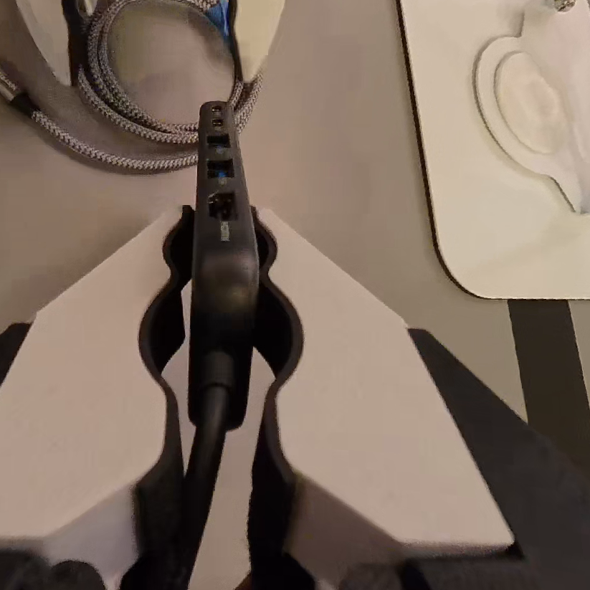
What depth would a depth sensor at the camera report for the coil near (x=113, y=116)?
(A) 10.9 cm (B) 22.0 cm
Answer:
(B)
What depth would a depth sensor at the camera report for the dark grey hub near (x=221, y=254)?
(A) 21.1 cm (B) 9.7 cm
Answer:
(B)
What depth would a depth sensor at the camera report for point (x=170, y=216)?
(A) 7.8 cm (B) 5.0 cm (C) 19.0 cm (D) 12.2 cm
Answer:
(D)
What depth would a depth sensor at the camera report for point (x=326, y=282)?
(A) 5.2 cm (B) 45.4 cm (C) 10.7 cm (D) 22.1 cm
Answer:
(C)
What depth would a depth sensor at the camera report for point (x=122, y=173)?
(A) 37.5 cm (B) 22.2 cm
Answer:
(B)
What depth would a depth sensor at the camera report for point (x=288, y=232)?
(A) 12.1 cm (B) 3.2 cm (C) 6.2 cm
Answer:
(A)
